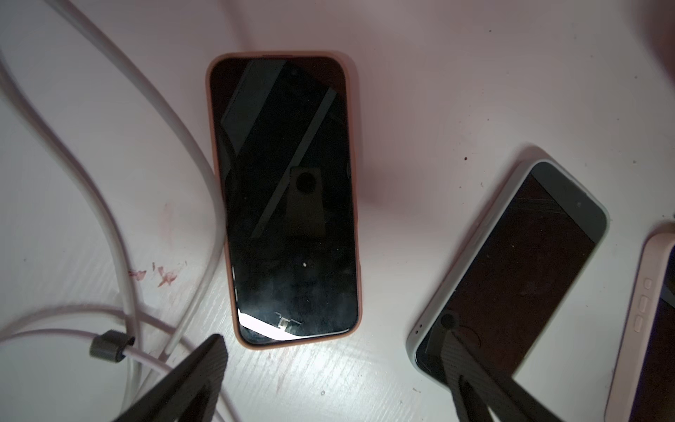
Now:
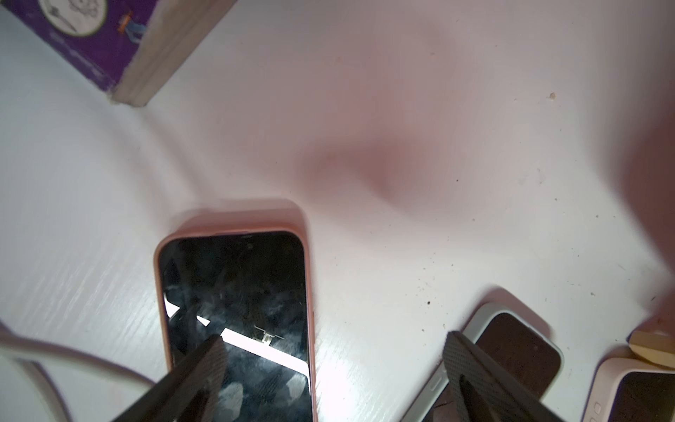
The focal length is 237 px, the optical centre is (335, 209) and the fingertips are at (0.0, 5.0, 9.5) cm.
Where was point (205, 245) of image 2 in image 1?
[253, 68]
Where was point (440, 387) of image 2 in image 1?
[481, 240]
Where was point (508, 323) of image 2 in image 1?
[548, 173]
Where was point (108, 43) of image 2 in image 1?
out of view
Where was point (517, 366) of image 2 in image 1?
[559, 223]
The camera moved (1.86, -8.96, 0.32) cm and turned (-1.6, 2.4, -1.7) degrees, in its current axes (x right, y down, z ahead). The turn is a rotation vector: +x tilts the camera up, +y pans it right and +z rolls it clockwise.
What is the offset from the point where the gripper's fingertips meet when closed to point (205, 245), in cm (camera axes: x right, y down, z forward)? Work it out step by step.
In image 1: (253, 68)
Lens distortion: small
With the camera's turn undone = (253, 68) rotated by (1.6, -2.4, 1.7) degrees = (245, 54)
Parallax in y = 54 − 245 = -191 px
Pixels from centre = 54 − 209 = -155 px
Depth = (focal length × move down − pixels from centre × move ahead) ÷ parallax = (237 × (-8.96) − (-155) × 0.32) ÷ (-191) = (-2123.52 − (-49.6)) ÷ (-191) = -2073.92 ÷ (-191) = 10.9 cm
Right of the camera = (x − centre x) × depth ÷ focal length = (205 − 335) × 10.9 ÷ 237 = -6.0 cm
Down from the camera = (y − centre y) × depth ÷ focal length = (245 − 209) × 10.9 ÷ 237 = 1.7 cm
Offset = (right, down, depth) − fingertips = (-6.0, 1.7, 10.9) − (0.0, 5.0, 9.5) = (-6.0, -3.3, 1.4) cm
Between the fingers? no
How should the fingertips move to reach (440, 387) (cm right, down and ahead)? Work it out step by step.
In image 1: (481, 240)
Lens distortion: small
With the camera's turn undone = (481, 240) rotated by (1.6, -2.4, 1.7) degrees = (466, 237)
Parallax in y = 237 − 387 = -150 px
Pixels from centre = 237 − 209 = 28 px
Depth = (focal length × move down − pixels from centre × move ahead) ÷ parallax = (237 × (-8.96) − 28 × 0.32) ÷ (-150) = (-2123.52 − 8.96) ÷ (-150) = -2132.48 ÷ (-150) = 14.2 cm
Right of the camera ≈ 6.3 cm
Down from the camera ≈ 10.0 cm
Offset = (right, down, depth) − fingertips = (6.3, 10.0, 14.2) − (0.0, 5.0, 9.5) = (6.3, 5.0, 4.7) cm
Between the fingers? no
